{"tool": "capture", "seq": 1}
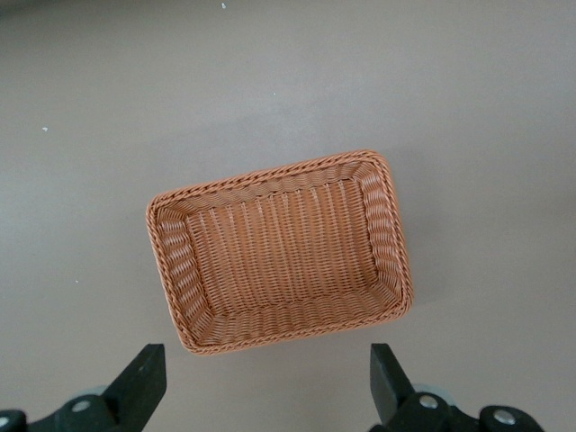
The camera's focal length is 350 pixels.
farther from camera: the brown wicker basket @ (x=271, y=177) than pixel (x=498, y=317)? nope
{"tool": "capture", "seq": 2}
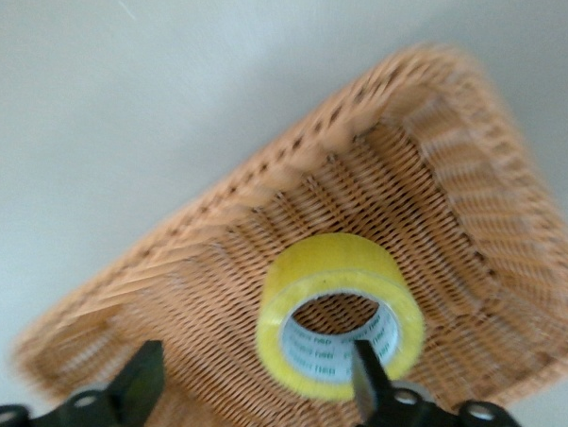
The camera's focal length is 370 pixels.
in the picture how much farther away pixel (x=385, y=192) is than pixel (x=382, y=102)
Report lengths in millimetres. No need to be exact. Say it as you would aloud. sixty-nine millimetres
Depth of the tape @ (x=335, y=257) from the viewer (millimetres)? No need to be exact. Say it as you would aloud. two hundred thirty-eight millimetres
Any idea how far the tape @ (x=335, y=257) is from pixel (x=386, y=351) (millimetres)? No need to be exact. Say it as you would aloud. eighty-one millimetres
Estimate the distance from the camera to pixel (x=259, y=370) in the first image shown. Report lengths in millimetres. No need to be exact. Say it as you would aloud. five hundred seventy-four millimetres
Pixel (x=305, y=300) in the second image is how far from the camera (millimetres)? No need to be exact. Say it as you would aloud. two hundred thirty-two millimetres
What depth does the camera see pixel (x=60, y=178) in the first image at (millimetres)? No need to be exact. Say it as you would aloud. five hundred forty-three millimetres
